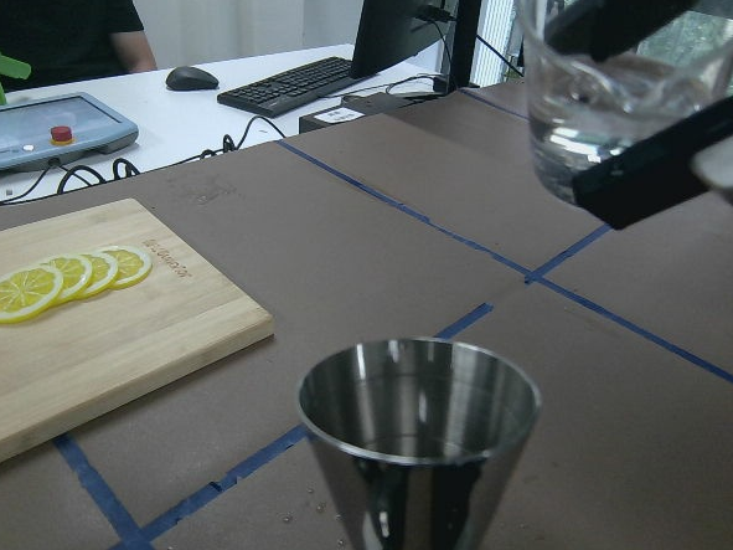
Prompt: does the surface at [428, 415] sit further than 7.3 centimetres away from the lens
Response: Yes.

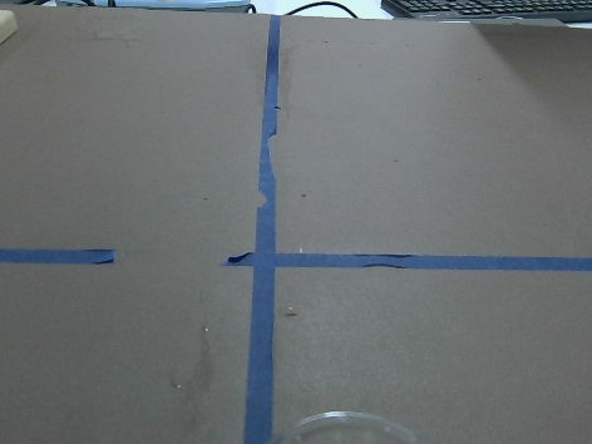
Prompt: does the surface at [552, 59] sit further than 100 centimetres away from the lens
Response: No.

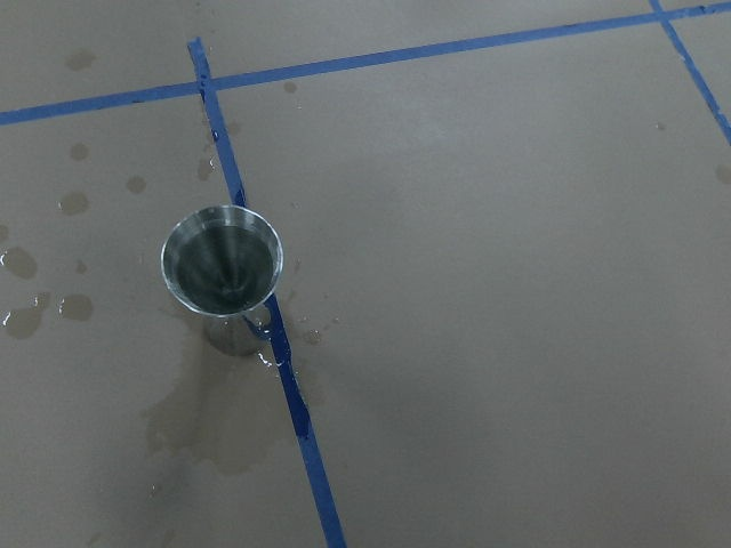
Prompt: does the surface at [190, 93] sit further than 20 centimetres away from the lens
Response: Yes.

